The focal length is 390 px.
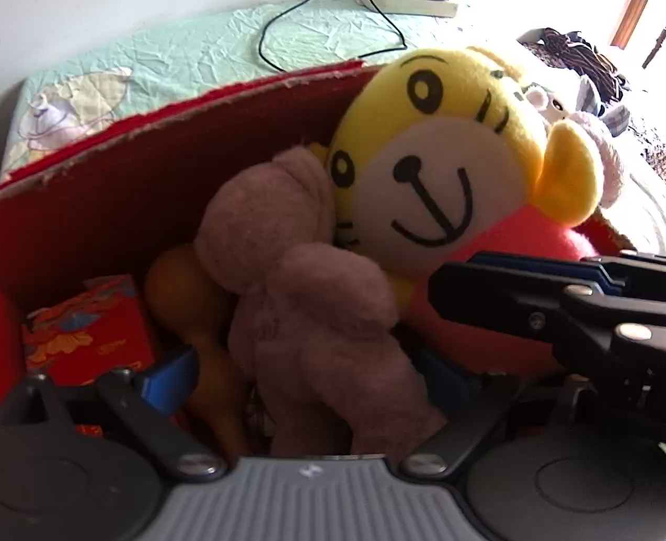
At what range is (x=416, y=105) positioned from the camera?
14.6 cm

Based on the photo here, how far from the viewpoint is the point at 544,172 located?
0.442 feet

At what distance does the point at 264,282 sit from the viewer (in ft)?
0.512

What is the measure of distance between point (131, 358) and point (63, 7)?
49.8 centimetres

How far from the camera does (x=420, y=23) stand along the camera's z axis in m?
0.504

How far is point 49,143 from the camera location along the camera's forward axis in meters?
0.304

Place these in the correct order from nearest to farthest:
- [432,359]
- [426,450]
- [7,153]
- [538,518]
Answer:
[538,518], [426,450], [432,359], [7,153]

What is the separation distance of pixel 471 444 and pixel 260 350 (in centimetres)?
10.6

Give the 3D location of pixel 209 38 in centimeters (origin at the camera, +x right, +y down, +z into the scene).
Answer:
(-15.9, -30.2, 42.4)

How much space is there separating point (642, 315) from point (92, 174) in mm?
198

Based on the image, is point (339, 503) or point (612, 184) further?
point (612, 184)

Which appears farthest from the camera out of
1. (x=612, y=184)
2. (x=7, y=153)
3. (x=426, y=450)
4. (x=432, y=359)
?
(x=7, y=153)

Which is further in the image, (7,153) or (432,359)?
(7,153)

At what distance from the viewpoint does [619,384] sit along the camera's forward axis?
0.058 metres

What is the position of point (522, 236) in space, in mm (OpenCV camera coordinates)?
(75, -13, 141)

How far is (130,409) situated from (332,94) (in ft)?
0.547

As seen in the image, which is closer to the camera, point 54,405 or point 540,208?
point 54,405

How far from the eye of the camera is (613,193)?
0.238 m

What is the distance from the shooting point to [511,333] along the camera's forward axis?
0.096m

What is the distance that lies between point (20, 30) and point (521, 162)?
1.954 feet

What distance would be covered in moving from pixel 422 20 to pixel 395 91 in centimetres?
49.6

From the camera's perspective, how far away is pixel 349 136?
0.560ft

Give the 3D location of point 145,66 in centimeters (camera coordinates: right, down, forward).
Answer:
(-22.5, -24.5, 38.2)
